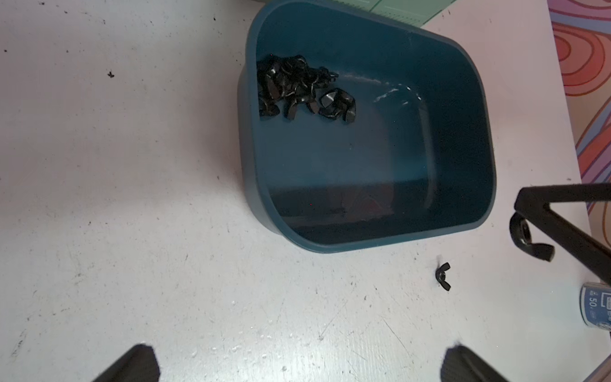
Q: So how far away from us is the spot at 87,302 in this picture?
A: 181 millimetres.
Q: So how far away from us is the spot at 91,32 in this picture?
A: 198 millimetres.
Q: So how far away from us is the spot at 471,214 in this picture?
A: 287 millimetres.
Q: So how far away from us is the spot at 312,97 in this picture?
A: 267 millimetres.
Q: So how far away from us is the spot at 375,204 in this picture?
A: 299 millimetres.
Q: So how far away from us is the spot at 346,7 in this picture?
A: 222 millimetres.
